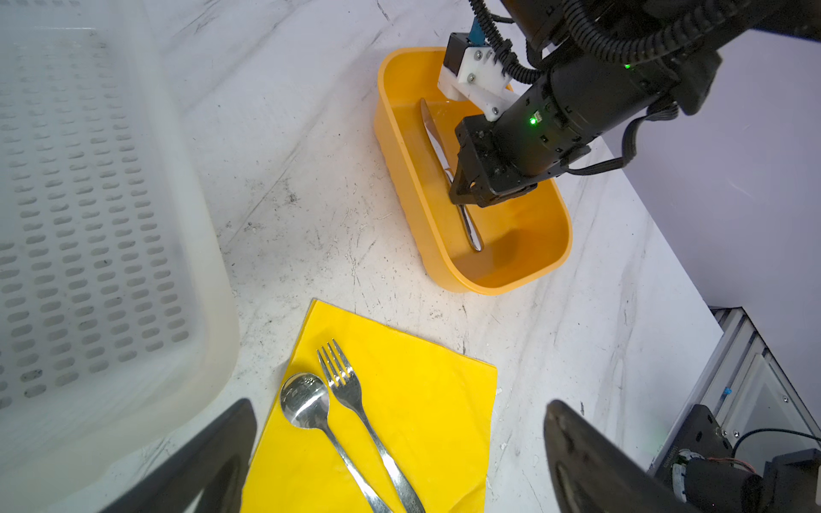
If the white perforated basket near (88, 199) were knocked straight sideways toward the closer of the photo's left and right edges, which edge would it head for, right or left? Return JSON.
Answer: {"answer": "left"}
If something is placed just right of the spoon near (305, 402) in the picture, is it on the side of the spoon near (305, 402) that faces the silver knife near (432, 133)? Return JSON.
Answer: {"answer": "yes"}
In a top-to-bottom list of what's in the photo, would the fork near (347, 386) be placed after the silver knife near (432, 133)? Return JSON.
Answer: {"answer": "yes"}
